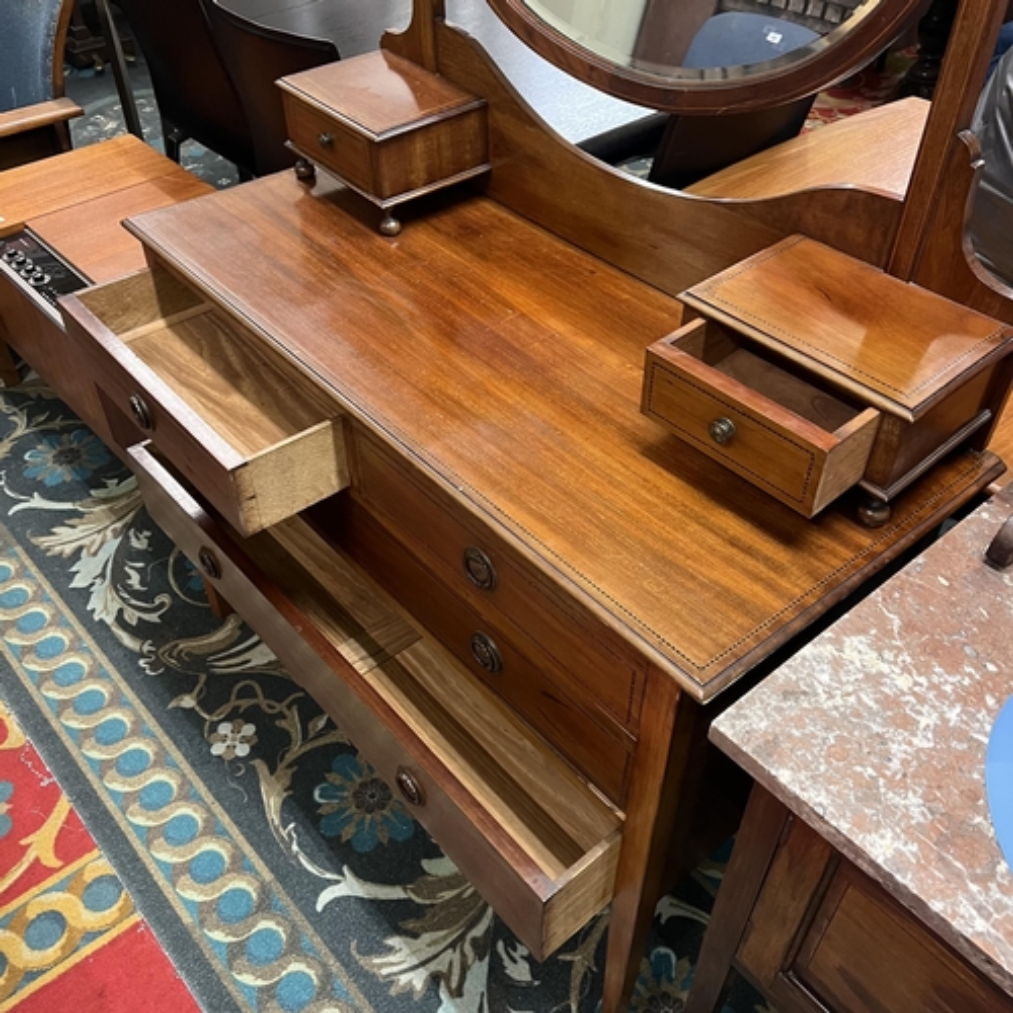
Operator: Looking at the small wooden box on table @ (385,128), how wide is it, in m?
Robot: The small wooden box on table @ (385,128): about 0.225 m.
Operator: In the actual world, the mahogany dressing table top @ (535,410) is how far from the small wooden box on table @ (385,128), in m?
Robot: That's roughly 0.461 m.
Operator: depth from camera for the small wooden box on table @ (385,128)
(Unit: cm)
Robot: Estimated at 193.1 cm.
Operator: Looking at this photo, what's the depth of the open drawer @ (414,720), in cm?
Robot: Somewhere near 197.2 cm.
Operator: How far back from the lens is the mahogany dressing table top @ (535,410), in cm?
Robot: 173.3 cm, roughly.
